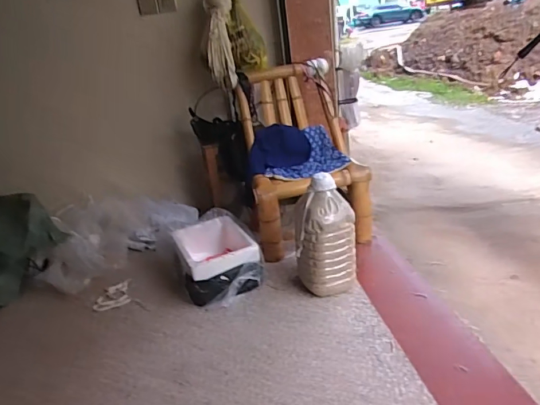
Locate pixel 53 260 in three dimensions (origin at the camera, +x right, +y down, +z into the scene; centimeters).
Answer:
(-87.2, 23.2, 177.6)

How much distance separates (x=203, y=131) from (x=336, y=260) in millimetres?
844

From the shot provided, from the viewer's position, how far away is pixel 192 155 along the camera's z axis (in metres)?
2.366

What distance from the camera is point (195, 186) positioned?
2.449 metres

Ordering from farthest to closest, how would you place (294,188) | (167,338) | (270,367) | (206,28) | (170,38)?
(170,38)
(206,28)
(294,188)
(167,338)
(270,367)

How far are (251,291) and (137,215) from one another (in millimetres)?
687

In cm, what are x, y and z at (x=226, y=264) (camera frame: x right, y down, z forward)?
(-14.6, 21.0, 148.5)

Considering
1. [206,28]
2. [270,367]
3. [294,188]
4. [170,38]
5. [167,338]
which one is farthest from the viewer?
[170,38]

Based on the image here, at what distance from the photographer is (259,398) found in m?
1.116

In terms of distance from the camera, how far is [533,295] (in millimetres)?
1479

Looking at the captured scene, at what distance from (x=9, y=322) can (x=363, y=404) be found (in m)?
1.125

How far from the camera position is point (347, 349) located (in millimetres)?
1242

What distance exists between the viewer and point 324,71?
6.315 feet

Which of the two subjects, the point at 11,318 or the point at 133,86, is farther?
the point at 133,86

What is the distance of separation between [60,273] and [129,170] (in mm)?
838

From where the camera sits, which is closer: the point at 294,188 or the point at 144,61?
the point at 294,188

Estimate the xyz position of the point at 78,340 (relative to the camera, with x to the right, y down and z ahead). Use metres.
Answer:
(-0.591, 0.426, 1.362)

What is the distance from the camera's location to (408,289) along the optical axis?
1472 mm

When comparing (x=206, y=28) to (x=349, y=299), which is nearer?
(x=349, y=299)

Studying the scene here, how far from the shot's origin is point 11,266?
5.295 ft

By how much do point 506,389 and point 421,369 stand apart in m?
0.195

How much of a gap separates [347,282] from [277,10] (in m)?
1.191

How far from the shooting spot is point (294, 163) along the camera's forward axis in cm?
179.9
